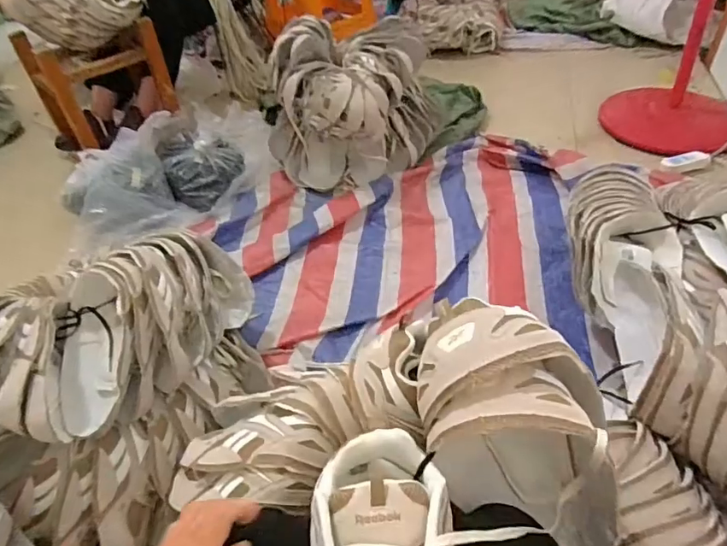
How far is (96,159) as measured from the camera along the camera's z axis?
1.28m

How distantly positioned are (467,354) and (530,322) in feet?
0.21

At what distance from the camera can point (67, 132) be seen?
1.36m

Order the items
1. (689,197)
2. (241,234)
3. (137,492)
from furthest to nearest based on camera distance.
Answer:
(241,234) > (689,197) > (137,492)

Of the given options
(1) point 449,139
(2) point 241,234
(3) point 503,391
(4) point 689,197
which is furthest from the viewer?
(1) point 449,139

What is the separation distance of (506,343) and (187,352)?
0.54m

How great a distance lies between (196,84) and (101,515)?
5.372 feet

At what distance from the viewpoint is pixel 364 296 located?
3.446ft

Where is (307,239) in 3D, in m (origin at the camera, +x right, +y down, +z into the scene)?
(-0.133, -0.079, 1.163)

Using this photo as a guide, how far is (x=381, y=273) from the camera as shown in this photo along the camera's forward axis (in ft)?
3.60

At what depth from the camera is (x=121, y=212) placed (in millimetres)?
1157

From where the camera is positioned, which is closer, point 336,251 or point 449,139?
point 336,251

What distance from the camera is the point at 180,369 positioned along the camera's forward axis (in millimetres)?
741

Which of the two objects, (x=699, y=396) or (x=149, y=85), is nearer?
(x=699, y=396)

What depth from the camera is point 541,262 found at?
107.9cm

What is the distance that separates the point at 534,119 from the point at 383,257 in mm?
743

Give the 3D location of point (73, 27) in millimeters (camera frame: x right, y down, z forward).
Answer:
(-756, -639, 1286)

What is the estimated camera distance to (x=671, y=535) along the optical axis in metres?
0.54

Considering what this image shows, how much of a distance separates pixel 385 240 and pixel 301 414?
667mm

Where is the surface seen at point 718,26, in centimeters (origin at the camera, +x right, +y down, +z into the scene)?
(113.2, -78.6, 154.5)

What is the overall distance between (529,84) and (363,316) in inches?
43.29

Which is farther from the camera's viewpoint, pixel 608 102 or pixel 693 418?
pixel 608 102

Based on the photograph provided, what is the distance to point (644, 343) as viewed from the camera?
735 millimetres
